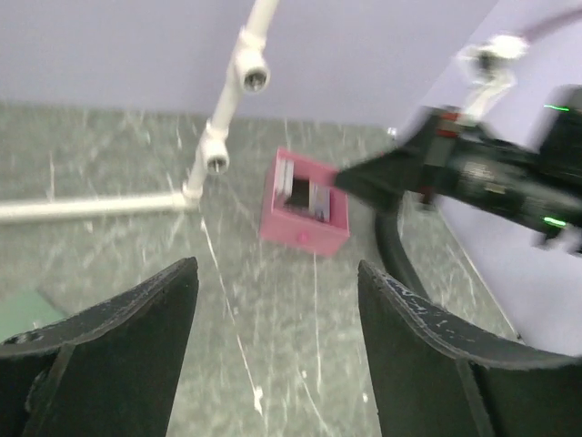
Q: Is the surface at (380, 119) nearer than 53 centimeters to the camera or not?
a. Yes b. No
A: b
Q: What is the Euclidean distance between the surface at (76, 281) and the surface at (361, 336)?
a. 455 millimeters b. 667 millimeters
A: a
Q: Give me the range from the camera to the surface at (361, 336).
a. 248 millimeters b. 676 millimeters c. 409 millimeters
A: b
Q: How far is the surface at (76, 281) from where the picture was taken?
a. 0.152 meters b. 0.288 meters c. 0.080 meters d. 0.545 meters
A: d
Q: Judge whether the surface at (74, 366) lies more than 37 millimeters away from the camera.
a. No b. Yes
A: b
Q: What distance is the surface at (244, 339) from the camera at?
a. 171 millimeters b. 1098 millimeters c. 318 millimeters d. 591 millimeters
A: d
